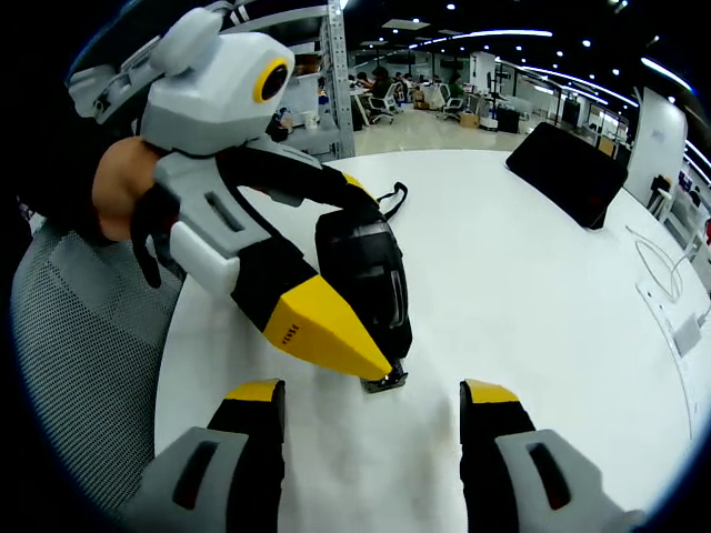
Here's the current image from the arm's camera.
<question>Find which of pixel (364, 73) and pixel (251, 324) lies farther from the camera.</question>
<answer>Pixel (364, 73) is further away.</answer>
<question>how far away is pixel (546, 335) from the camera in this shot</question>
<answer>I'd estimate 14.8 cm.</answer>
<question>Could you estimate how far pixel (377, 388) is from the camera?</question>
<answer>Close to 13.6 cm.</answer>
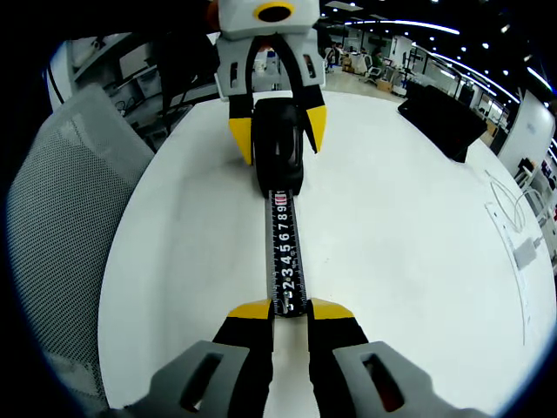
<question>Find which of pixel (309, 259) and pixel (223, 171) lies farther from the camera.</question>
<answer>Pixel (223, 171) is further away.</answer>
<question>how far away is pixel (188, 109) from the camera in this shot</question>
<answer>I'd estimate 118.8 cm.</answer>
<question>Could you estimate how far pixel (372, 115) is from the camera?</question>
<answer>Close to 34.1 cm.</answer>
